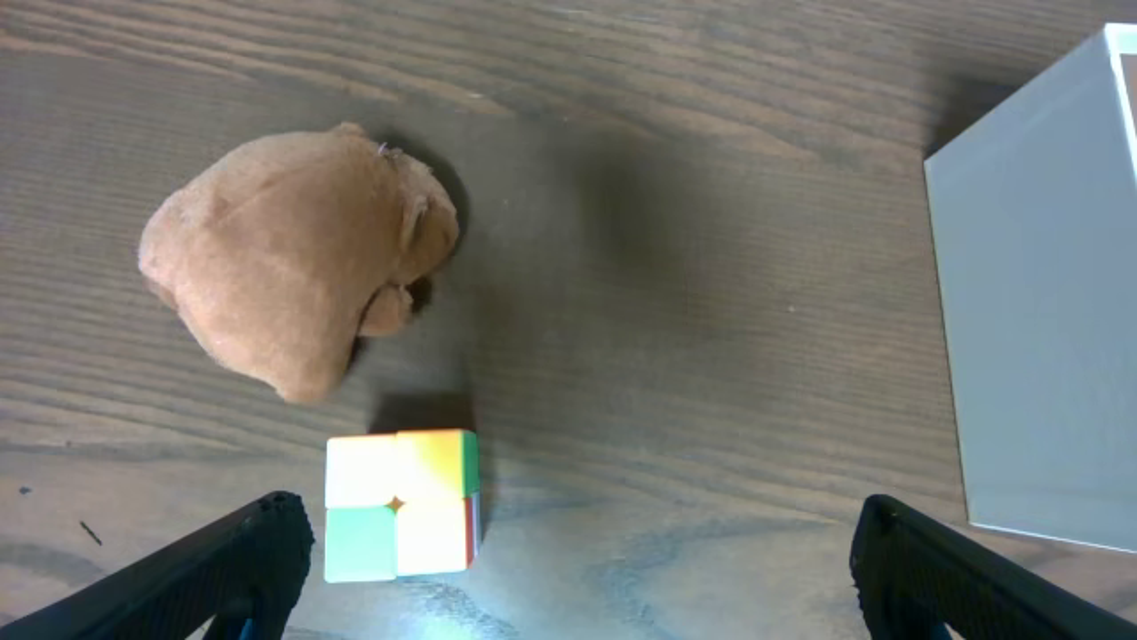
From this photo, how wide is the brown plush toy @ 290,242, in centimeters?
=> Just about 9.8 centimeters.
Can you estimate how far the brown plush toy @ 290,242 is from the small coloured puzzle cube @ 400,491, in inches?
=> Somewhere around 3.7 inches.
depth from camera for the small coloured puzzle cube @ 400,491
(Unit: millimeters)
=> Roughly 204 millimeters from the viewpoint.
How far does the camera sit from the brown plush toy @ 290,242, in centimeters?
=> The camera is 19.0 centimeters from the brown plush toy @ 290,242.
